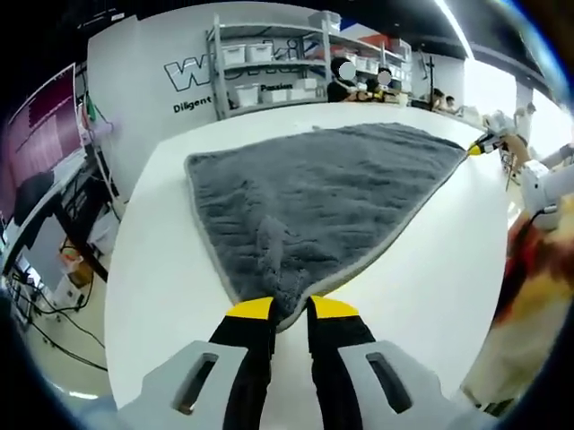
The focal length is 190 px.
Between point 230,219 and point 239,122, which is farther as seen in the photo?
point 239,122

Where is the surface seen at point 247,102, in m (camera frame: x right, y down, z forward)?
(-0.532, -1.386, 2.015)

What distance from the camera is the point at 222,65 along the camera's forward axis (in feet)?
4.735

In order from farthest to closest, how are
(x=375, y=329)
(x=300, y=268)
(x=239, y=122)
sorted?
(x=239, y=122) > (x=300, y=268) > (x=375, y=329)

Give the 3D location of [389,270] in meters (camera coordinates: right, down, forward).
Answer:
(0.081, 0.046, 0.135)

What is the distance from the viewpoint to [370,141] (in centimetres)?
36.7

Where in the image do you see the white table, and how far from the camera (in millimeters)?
(161,260), 160 millimeters

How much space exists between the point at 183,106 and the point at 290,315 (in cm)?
274.4

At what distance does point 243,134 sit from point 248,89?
6.308 ft

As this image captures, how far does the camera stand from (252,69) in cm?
213.6

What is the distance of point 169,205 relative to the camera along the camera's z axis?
24.5cm

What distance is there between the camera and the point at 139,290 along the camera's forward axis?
0.129 metres

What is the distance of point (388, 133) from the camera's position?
1.402 ft

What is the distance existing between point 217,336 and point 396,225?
181mm

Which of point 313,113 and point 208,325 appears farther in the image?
point 313,113

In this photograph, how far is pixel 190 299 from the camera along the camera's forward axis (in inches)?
4.99

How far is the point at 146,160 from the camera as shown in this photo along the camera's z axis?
1.909 meters

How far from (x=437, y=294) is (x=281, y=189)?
200 mm
